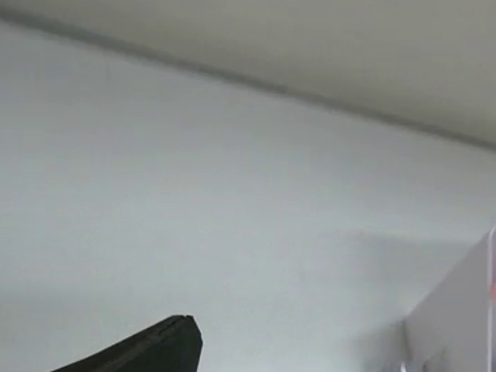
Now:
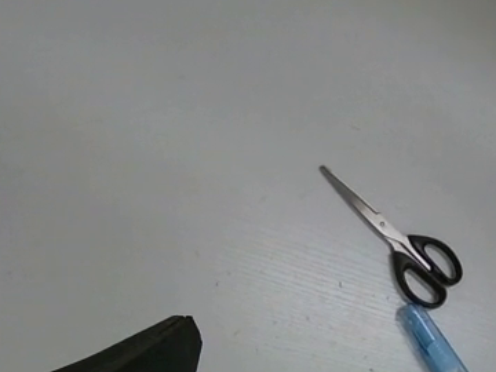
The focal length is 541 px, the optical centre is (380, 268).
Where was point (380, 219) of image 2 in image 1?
out of view
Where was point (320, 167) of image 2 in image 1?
out of view
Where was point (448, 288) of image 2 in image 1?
out of view
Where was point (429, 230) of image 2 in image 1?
out of view
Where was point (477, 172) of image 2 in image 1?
[231, 328]
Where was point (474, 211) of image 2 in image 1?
out of view
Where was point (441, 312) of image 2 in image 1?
out of view
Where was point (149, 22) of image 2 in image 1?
out of view
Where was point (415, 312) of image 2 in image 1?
out of view
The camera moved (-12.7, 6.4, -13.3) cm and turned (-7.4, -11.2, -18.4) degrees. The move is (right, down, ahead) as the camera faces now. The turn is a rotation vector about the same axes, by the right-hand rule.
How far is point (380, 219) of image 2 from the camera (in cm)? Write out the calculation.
Match in image 1: out of view, so can't triangulate
Depth by eye ≈ 46.7 cm
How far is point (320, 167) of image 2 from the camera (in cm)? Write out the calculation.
Match in image 1: out of view, so can't triangulate
Depth by eye ≈ 45.6 cm
